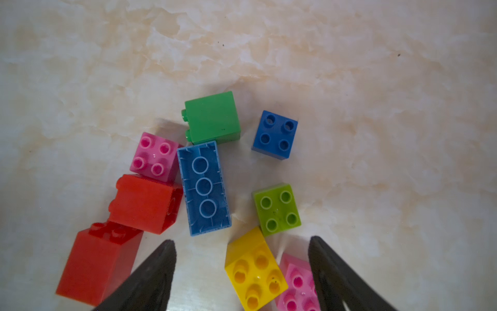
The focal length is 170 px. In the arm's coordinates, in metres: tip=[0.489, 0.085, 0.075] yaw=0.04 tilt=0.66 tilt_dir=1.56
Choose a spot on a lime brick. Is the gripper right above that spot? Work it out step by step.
Lime brick: pixel (275, 200)
Going straight down, the gripper lands at: (240, 224)
Error right in the image ≈ 0.028 m
Error up in the image ≈ 0.021 m
Image right, in the arm's axes = (cos(yaw), sin(yaw)) = (cos(0.04), sin(0.04)) = (0.999, 0.040)
Image up, in the arm's axes = (-sin(yaw), cos(yaw)) = (-0.040, 0.999)
Move = error right × image right + error up × image up = 0.028 × (0.999, 0.040) + 0.021 × (-0.040, 0.999) = (0.027, 0.022) m
New position = tip + move = (0.489, 0.085) + (0.027, 0.022) = (0.516, 0.107) m
Distance to move = √(0.027² + 0.022²) = 0.035 m
Lined up (within 0.02 m)? 0.035 ≥ 0.02, so no
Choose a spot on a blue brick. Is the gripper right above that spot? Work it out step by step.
Blue brick: pixel (209, 217)
Going straight down, the gripper lands at: (240, 224)
Error right in the image ≈ -0.025 m
Error up in the image ≈ 0.009 m
Image right, in the arm's axes = (cos(yaw), sin(yaw)) = (cos(0.04), sin(0.04)) = (0.999, 0.040)
Image up, in the arm's axes = (-sin(yaw), cos(yaw)) = (-0.040, 0.999)
Move = error right × image right + error up × image up = -0.025 × (0.999, 0.040) + 0.009 × (-0.040, 0.999) = (-0.025, 0.008) m
New position = tip + move = (0.489, 0.085) + (-0.025, 0.008) = (0.464, 0.093) m
Distance to move = √((-0.025)² + 0.008²) = 0.026 m
Lined up (within 0.02 m)? 0.026 ≥ 0.02, so no
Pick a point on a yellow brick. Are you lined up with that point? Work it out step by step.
Yellow brick: pixel (256, 276)
Going straight down, the gripper lands at: (240, 224)
Error right in the image ≈ 0.010 m
Error up in the image ≈ -0.024 m
Image right, in the arm's axes = (cos(yaw), sin(yaw)) = (cos(0.04), sin(0.04)) = (0.999, 0.040)
Image up, in the arm's axes = (-sin(yaw), cos(yaw)) = (-0.040, 0.999)
Move = error right × image right + error up × image up = 0.010 × (0.999, 0.040) + (-0.024) × (-0.040, 0.999) = (0.011, -0.024) m
New position = tip + move = (0.489, 0.085) + (0.011, -0.024) = (0.500, 0.061) m
Distance to move = √(0.011² + (-0.024)²) = 0.026 m
Lined up (within 0.02 m)? 0.026 ≥ 0.02, so no
